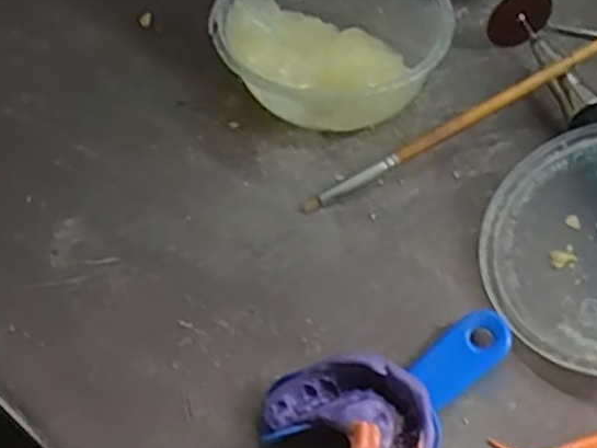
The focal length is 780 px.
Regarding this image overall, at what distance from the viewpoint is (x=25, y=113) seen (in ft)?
1.242

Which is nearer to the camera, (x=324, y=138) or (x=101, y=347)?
(x=101, y=347)

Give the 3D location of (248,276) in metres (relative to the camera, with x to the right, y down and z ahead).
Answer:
(-0.019, 0.021, 0.311)

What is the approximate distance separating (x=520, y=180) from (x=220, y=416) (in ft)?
0.492

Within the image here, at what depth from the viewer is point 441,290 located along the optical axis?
304mm

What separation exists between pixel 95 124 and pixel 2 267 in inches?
3.31

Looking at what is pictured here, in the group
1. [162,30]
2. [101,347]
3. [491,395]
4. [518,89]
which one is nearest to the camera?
[491,395]

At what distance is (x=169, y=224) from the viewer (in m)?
0.331

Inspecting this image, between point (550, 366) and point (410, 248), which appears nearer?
point (550, 366)

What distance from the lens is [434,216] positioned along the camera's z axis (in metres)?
0.326

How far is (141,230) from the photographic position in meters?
0.329

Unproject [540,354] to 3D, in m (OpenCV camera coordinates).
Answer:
(0.089, 0.048, 0.278)

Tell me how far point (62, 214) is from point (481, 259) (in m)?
0.172

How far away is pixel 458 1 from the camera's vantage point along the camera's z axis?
399 mm

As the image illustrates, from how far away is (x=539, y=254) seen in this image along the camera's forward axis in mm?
309

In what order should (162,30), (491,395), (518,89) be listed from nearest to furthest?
1. (491,395)
2. (518,89)
3. (162,30)

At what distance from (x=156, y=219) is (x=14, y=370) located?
0.261 feet

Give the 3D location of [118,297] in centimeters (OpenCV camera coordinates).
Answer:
(-6.9, 2.9, 31.2)

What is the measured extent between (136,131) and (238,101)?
0.047 meters

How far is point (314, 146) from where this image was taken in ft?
1.152

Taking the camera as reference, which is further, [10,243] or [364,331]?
[10,243]

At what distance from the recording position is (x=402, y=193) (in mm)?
331

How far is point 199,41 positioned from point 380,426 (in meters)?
0.220
